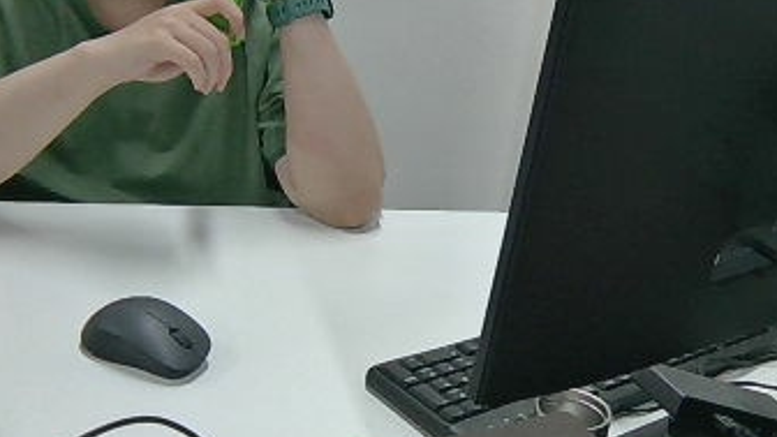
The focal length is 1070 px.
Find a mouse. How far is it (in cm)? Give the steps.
Pixel: (142, 334)
Endpoints: (88, 317), (207, 352)
Size in pixels = √((207 − 88)² + (352 − 317)²) = 124 px
Actual size ≈ 10.0 cm
Distance from the camera = focal length × actual size ÷ size in pixels = 1070 × 10.0 ÷ 124 = 86.3 cm
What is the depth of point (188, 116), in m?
1.183
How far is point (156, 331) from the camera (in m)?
0.852
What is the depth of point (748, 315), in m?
0.749
